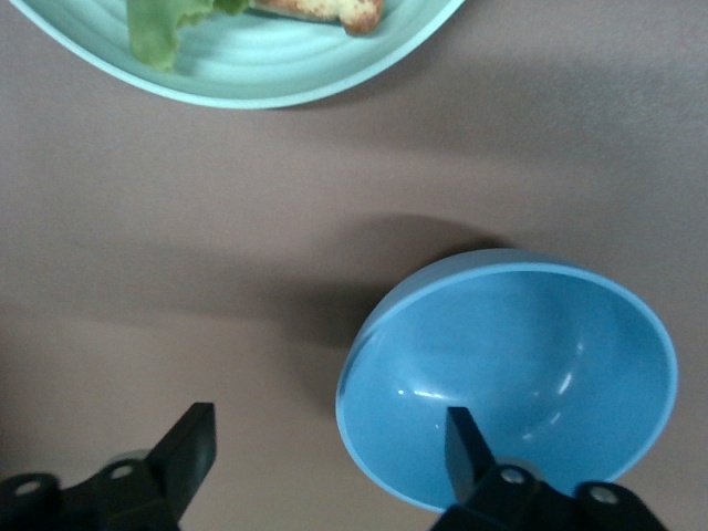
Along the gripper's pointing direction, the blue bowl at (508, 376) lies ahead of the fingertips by 6 centimetres.
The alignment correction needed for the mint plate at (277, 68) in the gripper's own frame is 2 centimetres to the left and 14 centimetres up.
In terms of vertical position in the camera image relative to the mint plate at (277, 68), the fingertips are further down.
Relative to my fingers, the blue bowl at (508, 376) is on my right.
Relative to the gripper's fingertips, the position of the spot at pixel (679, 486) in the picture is lower.
